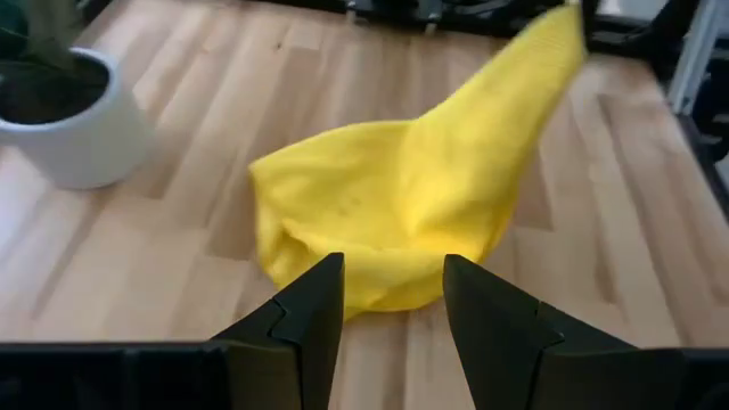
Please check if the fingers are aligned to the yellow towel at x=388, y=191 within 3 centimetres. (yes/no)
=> No
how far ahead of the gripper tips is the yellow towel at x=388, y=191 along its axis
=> 21.4 centimetres from the fingertips.
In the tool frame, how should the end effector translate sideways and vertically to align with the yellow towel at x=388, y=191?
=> Move 0.8 centimetres right and 4.2 centimetres down.
